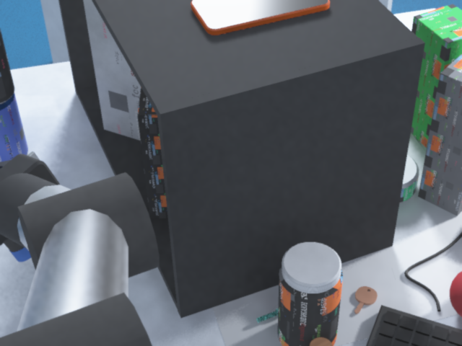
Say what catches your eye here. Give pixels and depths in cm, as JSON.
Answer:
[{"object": "jar", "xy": [309, 294], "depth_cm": 88.4}]

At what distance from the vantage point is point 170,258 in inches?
41.85

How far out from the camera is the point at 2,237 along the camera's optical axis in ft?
2.87

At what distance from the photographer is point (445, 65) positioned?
44.19 inches

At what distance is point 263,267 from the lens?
100.7 centimetres

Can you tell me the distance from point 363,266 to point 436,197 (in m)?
0.15

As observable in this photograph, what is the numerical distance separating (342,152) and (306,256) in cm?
12.5

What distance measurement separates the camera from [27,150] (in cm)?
123.0

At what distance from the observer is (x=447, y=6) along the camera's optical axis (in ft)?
3.82

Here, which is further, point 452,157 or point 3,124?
point 3,124

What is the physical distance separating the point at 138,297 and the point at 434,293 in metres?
0.36

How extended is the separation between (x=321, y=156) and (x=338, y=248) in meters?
0.17

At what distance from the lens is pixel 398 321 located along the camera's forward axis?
97.8cm

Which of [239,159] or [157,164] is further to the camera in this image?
[157,164]

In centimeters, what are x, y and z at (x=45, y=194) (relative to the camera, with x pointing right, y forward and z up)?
(-17.7, 79.7, -2.0)

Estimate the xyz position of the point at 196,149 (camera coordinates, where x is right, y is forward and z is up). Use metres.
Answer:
(-0.035, 0.843, 0.024)

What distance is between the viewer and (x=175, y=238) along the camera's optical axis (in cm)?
91.4
